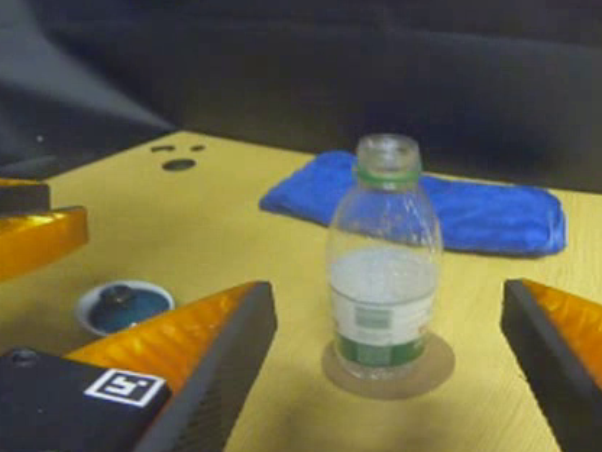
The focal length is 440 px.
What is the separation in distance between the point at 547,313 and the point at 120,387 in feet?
0.387

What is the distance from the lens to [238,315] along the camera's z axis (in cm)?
13.3

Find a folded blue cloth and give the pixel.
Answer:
(499, 216)

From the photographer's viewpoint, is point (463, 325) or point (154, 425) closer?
point (154, 425)

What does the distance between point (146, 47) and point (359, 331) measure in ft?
2.144

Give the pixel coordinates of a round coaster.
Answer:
(418, 378)

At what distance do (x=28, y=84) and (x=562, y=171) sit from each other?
94.4cm

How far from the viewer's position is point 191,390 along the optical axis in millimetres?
92

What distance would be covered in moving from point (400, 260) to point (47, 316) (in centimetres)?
36.8

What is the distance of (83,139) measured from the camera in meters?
0.767

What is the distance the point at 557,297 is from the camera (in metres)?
0.123

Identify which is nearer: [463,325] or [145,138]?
[463,325]

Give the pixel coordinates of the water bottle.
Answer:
(387, 257)

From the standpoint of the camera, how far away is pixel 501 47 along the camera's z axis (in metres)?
0.447

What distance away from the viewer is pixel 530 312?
118 mm

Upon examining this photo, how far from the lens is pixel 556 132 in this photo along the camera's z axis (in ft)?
1.645

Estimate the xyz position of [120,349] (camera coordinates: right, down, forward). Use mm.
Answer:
(-51, 41, 108)

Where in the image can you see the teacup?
[126,306]

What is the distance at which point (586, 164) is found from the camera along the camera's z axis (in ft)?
1.686

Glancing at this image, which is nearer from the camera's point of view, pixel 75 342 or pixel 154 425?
pixel 154 425

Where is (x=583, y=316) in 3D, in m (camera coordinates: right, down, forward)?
(0.081, 0.035, 0.108)
